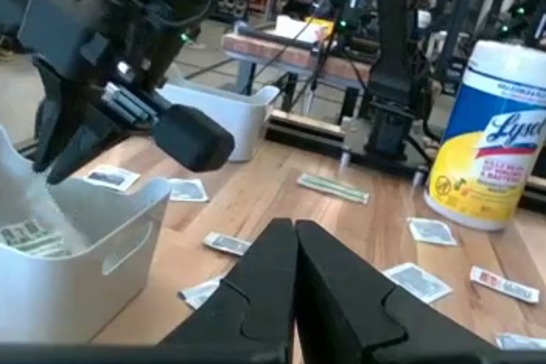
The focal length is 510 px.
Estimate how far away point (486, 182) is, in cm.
59.8
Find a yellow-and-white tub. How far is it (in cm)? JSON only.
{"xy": [501, 136], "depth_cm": 57.7}
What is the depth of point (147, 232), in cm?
34.9
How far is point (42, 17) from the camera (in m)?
0.300
